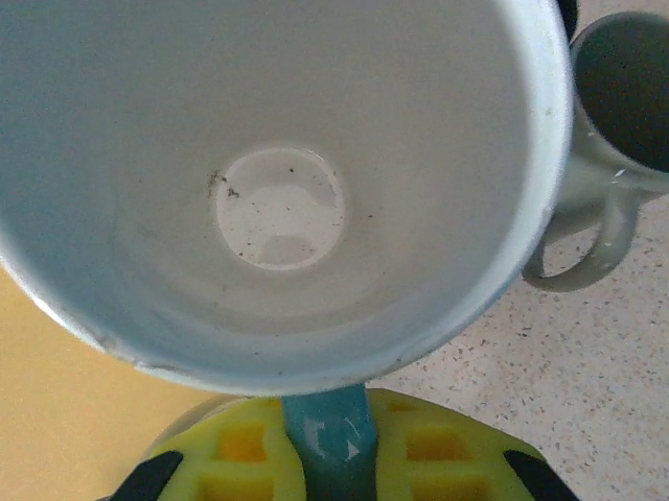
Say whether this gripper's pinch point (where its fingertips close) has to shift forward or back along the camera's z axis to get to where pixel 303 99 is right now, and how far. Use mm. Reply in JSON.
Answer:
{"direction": "forward", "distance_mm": 19}

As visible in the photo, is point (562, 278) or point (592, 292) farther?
point (592, 292)

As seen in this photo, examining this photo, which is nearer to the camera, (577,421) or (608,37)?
(608,37)

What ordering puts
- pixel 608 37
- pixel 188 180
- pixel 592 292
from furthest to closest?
pixel 592 292
pixel 608 37
pixel 188 180

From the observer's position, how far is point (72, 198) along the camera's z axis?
2.64 inches

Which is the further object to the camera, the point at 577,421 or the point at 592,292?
the point at 592,292

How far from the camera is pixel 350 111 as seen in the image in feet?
0.360

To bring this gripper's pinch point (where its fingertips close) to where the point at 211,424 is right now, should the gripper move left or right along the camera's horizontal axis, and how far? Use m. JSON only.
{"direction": "left", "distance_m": 0.023}

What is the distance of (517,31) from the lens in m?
0.066

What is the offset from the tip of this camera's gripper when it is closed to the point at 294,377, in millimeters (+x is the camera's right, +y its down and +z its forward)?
(-7, -18, -37)

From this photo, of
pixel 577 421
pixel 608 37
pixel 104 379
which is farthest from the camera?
pixel 577 421

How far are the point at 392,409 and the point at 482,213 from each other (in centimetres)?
4.0

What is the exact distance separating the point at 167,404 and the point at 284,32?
197 millimetres

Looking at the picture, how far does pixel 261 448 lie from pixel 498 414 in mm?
209

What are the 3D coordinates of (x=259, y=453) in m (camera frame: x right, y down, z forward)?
(-0.013, 0.034, 0.069)

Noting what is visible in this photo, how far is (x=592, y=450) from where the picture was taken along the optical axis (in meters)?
0.238

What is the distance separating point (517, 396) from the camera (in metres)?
0.242

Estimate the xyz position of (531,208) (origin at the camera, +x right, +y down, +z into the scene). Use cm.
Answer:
(3.1, -0.7, 6.4)

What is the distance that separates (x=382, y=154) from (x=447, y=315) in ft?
0.206

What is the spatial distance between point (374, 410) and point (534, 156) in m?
0.053

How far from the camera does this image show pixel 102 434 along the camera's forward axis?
0.210 metres

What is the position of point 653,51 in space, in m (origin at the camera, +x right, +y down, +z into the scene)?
(0.141, -0.090, 0.180)

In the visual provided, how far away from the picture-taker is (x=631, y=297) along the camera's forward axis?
10.48 inches

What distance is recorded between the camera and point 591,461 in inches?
9.31

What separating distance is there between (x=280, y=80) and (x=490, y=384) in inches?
8.34

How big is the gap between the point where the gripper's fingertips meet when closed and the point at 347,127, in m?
0.075

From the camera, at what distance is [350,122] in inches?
4.47
